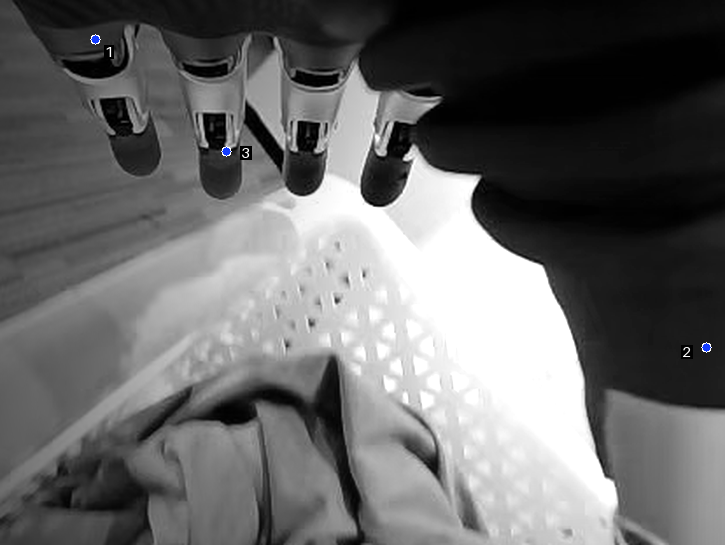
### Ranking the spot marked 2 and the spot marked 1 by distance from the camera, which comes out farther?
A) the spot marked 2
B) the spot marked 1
B) the spot marked 1

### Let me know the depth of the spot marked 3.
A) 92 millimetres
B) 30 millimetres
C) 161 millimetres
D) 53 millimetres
C) 161 millimetres

